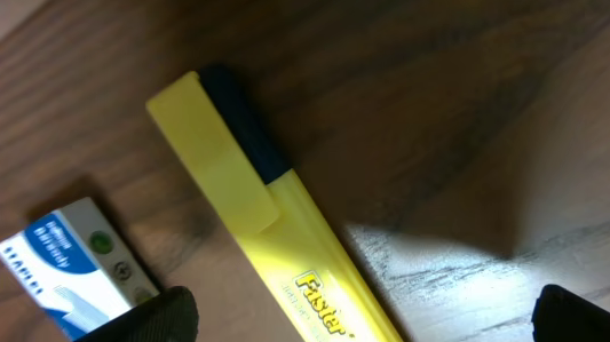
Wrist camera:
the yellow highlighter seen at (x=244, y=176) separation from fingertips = 4.7 cm.
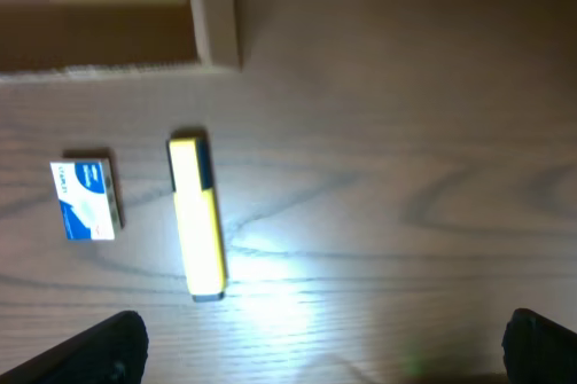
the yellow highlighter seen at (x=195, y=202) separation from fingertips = 16.9 cm.
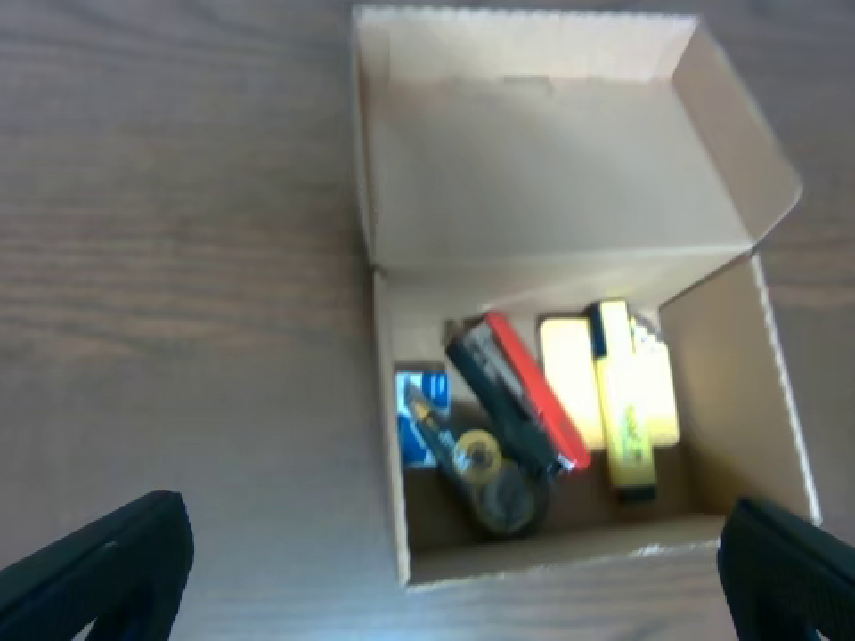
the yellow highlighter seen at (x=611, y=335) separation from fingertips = 26.3 cm.
